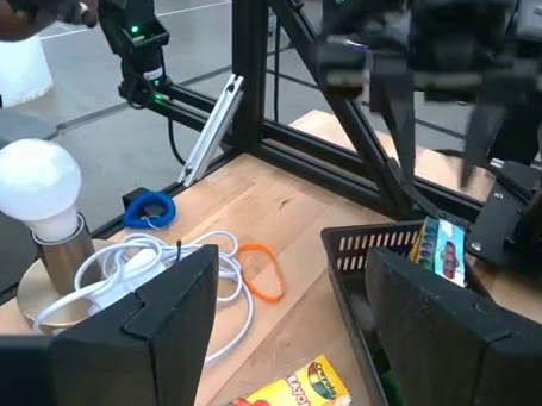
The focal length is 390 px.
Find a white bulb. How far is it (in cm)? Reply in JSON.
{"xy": [32, 172], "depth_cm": 25.3}
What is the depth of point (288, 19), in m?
0.41
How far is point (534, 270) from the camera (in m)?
0.36
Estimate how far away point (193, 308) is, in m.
0.08
